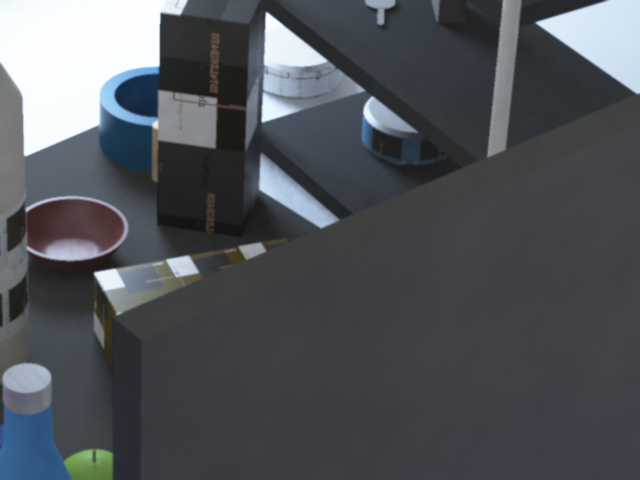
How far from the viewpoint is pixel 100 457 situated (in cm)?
172.8

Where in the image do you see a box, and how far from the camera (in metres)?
[210,113], 2.005 metres

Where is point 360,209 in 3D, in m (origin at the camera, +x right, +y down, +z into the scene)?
(0.034, -0.026, 2.081)

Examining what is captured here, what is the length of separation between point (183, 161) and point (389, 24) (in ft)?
0.686

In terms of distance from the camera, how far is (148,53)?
2.318 metres

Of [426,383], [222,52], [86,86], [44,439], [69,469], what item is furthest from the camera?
[86,86]

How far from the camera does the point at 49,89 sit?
225.5 cm

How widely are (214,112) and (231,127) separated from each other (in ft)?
0.062

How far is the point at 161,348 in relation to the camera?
980mm

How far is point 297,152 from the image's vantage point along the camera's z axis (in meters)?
2.151

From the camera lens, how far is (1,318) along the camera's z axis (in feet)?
6.080

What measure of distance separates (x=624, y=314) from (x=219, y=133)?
861 millimetres

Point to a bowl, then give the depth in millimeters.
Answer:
(73,232), 2053 millimeters

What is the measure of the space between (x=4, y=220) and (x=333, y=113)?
48.1 cm

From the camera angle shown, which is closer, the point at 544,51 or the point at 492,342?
the point at 492,342

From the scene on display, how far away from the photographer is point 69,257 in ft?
6.643

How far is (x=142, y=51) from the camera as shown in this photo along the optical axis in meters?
2.321

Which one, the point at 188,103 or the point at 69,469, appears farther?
the point at 188,103

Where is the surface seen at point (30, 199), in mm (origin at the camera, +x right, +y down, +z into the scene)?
(-249, -35, 2101)
